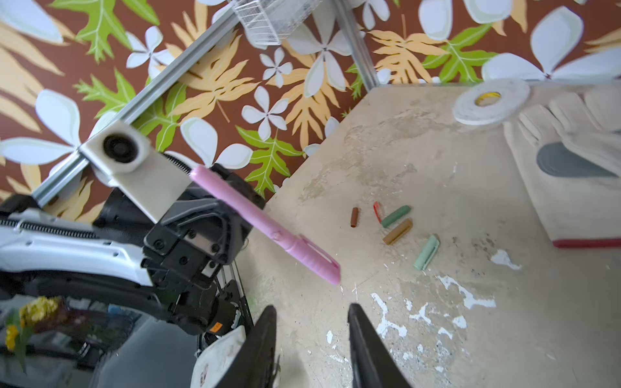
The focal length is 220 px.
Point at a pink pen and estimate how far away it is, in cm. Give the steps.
Location: (298, 245)
Endpoints: (193, 169), (340, 277)
Span in the image = √((340 − 193)² + (277 − 169)²) = 182 px
Physical span ≈ 13.2 cm
Distance = focal length × physical span / span in the image = 220 × 13.2 / 182 = 16.0 cm
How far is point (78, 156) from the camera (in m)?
0.49
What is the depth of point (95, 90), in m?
0.48
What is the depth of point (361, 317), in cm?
8.4
